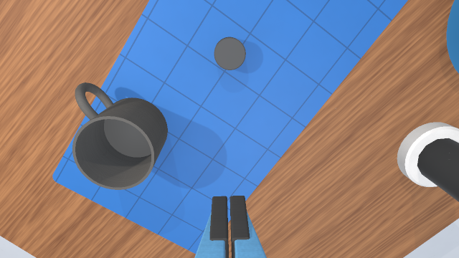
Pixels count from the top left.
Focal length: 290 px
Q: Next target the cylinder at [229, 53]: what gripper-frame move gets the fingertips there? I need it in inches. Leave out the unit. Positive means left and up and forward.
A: (-0.2, 1.5, 9.7)
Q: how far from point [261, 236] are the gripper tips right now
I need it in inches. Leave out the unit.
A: 14.4
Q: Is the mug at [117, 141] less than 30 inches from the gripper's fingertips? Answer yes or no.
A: yes
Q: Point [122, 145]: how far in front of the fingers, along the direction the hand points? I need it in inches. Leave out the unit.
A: 10.4
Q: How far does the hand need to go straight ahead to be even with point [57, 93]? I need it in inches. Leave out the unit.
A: 10.6
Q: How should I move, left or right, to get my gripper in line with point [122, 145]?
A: left
